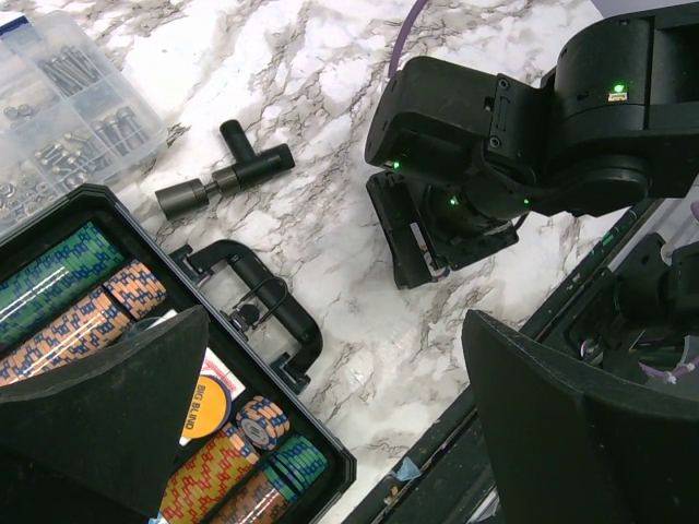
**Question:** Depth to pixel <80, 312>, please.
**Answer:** 318 millimeters

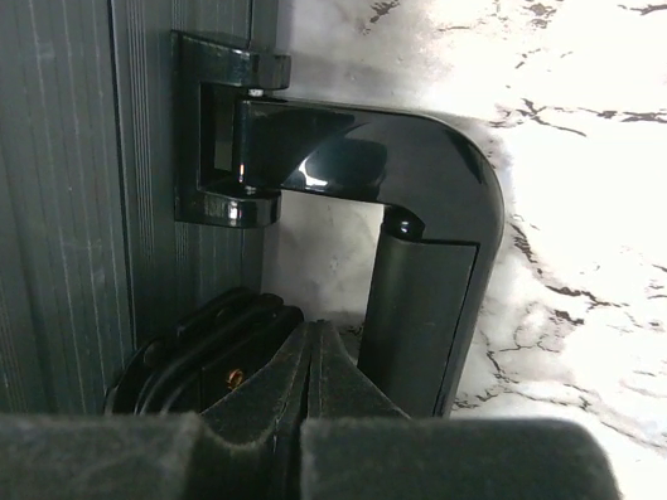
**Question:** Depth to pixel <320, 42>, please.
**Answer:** 126 millimeters

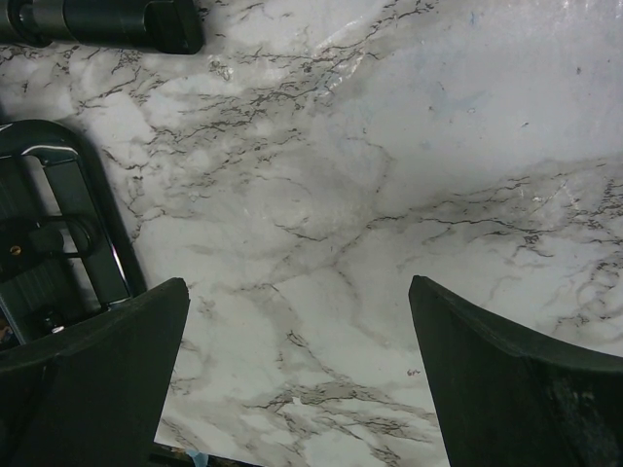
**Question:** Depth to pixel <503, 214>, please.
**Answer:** 165 millimeters

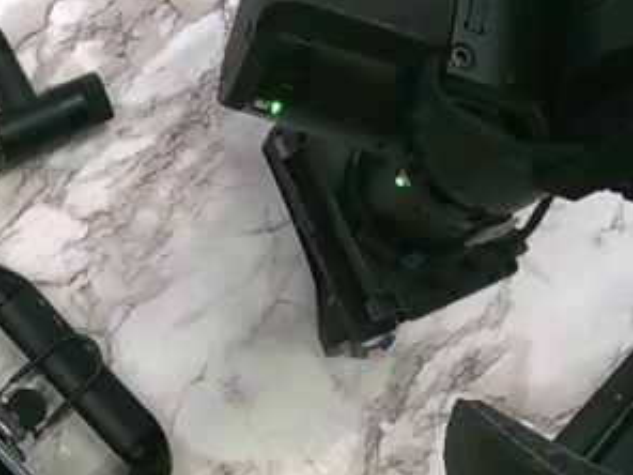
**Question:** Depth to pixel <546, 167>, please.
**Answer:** 243 millimeters

